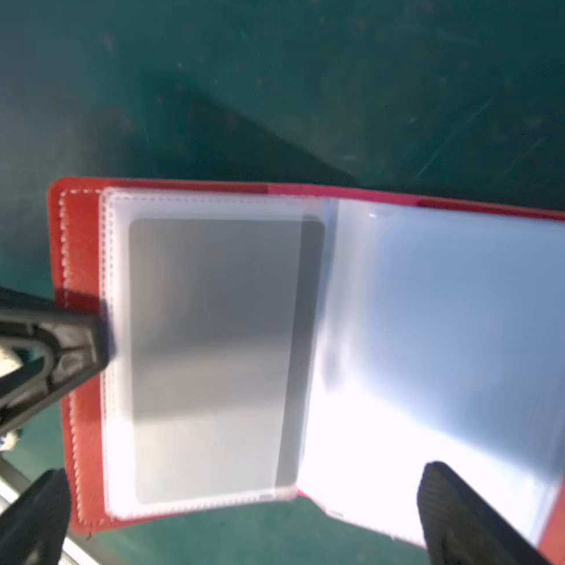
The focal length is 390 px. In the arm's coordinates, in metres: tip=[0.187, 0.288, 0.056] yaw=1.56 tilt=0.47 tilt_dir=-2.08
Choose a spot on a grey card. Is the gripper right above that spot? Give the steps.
Grey card: pixel (216, 355)
Where the gripper would land: (278, 439)
Offset right in the image ≈ -0.016 m
Offset up in the image ≈ 0.027 m
Image right, in the arm's axes = (cos(yaw), sin(yaw)) = (cos(1.56), sin(1.56)) = (0.011, 1.000)
Image up, in the arm's axes = (-sin(yaw), cos(yaw)) = (-1.000, 0.011)
Move = offset right · image right + offset up · image up = -0.016 · (0.011, 1.000) + 0.027 · (-1.000, 0.011) = (-0.027, -0.016) m
New position = tip + move = (0.187, 0.288) + (-0.027, -0.016) = (0.160, 0.272) m
Distance to move = √((-0.027)² + (-0.016)²) = 0.031 m
Lined up (within 0.02 m)? 0.031 ≥ 0.02, so no
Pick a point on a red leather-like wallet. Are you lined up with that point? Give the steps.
Red leather-like wallet: pixel (83, 427)
Where the gripper would land: (278, 439)
Offset right in the image ≈ -0.047 m
Offset up in the image ≈ 0.008 m
Image right, in the arm's axes = (cos(yaw), sin(yaw)) = (cos(1.56), sin(1.56)) = (0.011, 1.000)
Image up, in the arm's axes = (-sin(yaw), cos(yaw)) = (-1.000, 0.011)
Move = offset right · image right + offset up · image up = -0.047 · (0.011, 1.000) + 0.008 · (-1.000, 0.011) = (-0.009, -0.047) m
New position = tip + move = (0.187, 0.288) + (-0.009, -0.047) = (0.178, 0.241) m
Distance to move = √((-0.009)² + (-0.047)²) = 0.048 m
Lined up (within 0.02 m)? 0.048 ≥ 0.02, so no
